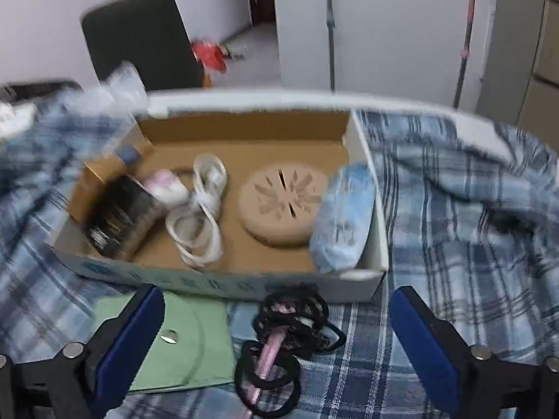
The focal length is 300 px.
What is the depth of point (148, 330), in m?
0.090
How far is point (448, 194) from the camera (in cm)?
24.8
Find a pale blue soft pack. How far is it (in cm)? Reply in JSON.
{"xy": [344, 220], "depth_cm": 18.1}
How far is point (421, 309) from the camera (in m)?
0.084
